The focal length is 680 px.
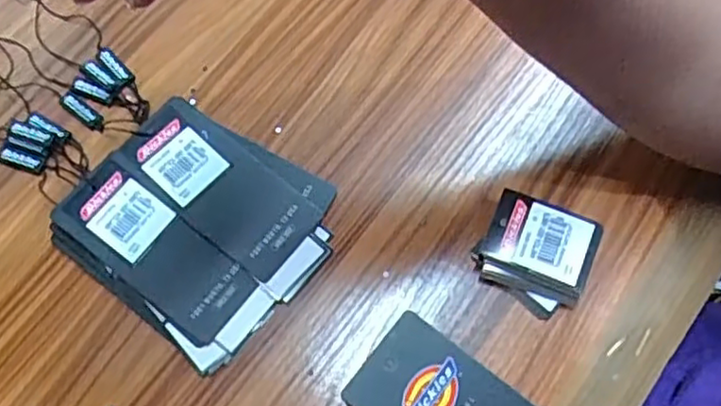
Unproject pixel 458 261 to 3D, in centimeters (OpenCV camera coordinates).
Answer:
(5.2, 3.1, 36.1)

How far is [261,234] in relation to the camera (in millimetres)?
360

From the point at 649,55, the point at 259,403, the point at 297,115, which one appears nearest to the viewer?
the point at 649,55

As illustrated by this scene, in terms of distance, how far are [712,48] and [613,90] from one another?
1.52 inches

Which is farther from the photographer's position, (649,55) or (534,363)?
(534,363)

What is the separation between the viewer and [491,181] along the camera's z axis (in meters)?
0.373

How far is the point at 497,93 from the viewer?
1.278 feet

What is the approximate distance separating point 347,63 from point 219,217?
0.118 metres

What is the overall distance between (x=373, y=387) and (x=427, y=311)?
6.9cm

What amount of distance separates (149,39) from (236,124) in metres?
0.075

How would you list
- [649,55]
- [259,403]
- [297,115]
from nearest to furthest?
[649,55] < [259,403] < [297,115]

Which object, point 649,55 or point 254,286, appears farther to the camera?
point 254,286

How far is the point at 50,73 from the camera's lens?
0.400 m

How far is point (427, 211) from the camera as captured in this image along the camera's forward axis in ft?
1.219

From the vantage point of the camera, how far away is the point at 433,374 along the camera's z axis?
29.6 cm

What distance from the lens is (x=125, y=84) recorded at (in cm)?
39.5

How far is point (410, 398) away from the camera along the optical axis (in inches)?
11.55

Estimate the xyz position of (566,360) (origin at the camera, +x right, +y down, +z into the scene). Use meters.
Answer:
(0.104, 0.079, 0.343)

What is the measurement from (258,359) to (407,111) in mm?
160

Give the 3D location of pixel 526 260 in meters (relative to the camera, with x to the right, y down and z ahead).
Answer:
(0.082, 0.028, 0.339)

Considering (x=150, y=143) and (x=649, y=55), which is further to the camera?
(x=150, y=143)

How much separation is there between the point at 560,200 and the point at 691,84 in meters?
0.112

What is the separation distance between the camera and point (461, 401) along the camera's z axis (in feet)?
0.959
